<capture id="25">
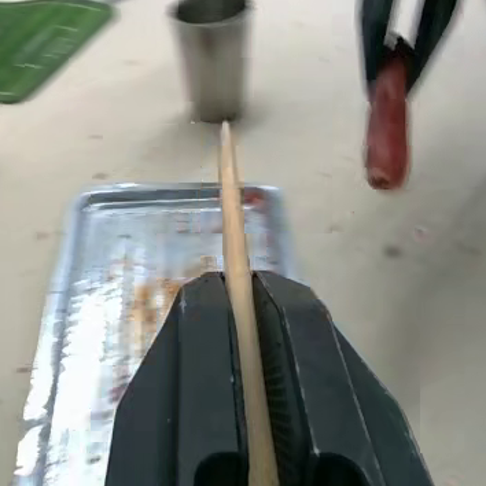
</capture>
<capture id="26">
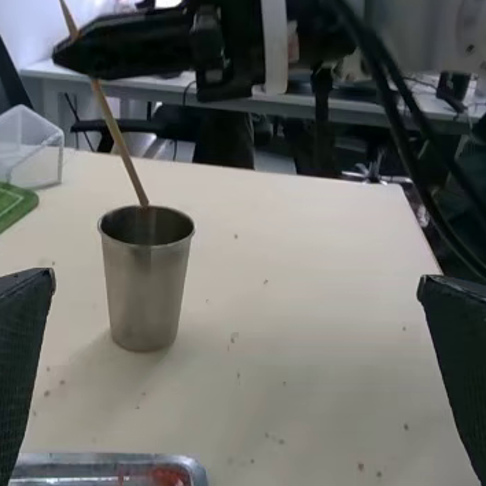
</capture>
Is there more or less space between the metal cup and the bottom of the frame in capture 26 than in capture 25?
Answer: less
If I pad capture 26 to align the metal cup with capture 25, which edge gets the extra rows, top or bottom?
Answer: bottom
